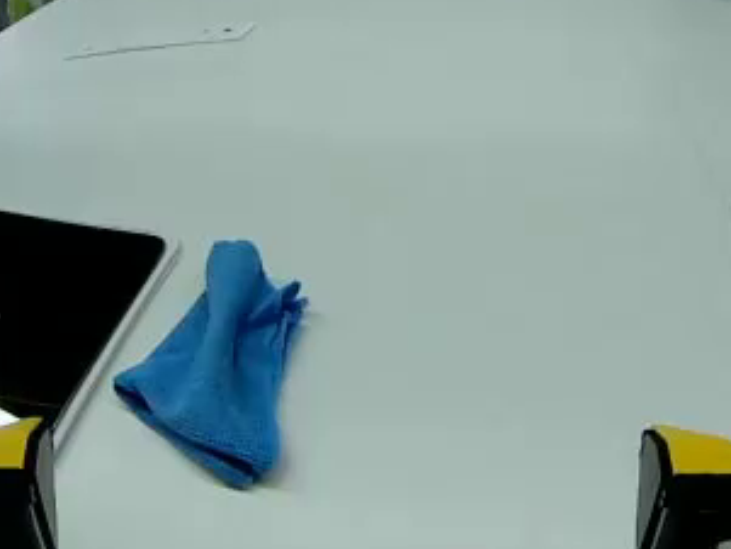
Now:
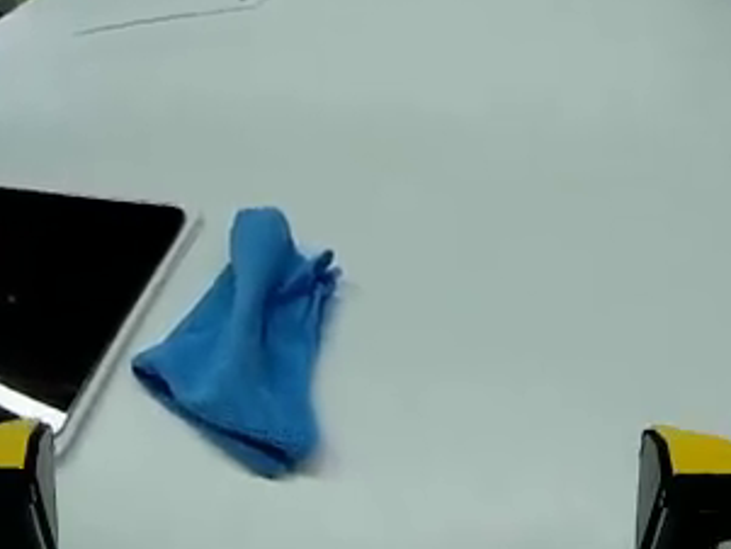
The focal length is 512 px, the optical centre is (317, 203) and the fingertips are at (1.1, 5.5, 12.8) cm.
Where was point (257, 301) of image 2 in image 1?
[229, 326]
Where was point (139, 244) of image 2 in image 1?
[122, 269]
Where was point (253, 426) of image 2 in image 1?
[223, 441]
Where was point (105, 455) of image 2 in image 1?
[88, 467]
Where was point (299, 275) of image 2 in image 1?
[268, 304]
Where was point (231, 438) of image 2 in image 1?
[204, 452]
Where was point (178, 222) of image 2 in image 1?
[159, 250]
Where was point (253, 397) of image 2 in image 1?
[224, 414]
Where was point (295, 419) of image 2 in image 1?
[261, 435]
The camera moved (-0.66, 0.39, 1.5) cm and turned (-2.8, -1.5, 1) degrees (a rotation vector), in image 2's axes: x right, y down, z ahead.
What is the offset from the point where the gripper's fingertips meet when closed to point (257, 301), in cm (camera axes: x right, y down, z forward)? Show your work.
In image 1: (229, 326)
Lens distortion: too large to triangulate
Depth ≈ 21.5 cm
Right of the camera = (x − centre x) × depth / focal length = (257 − 317) × 21.5 / 512 = -2.5 cm
Down from the camera = (y − centre y) × depth / focal length = (301 − 203) × 21.5 / 512 = 4.1 cm
From the fingertips = (right, down, depth) − fingertips = (-2.5, 4.1, 21.5) − (1.1, 5.5, 12.8) = (-3.6, -1.4, 8.7) cm
If I closed now, would that point be between the fingertips? no
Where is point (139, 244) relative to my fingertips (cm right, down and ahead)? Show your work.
In image 1: (122, 269)
Lens distortion: small
With the camera's turn undone = (122, 269) rotated by (2.8, 1.5, -1) degrees = (139, 246)
Parallax in y = 246 − 244 = 2 px, too small to triangulate
Depth ≈ 27.0 cm
Right of the camera ≈ -9.8 cm
Down from the camera ≈ 2.3 cm
From the fingertips = (right, down, depth) − fingertips = (-9.8, 2.3, 27.0) − (1.1, 5.5, 12.8) = (-10.9, -3.2, 14.2) cm
If I closed now, would that point be between the fingertips? no
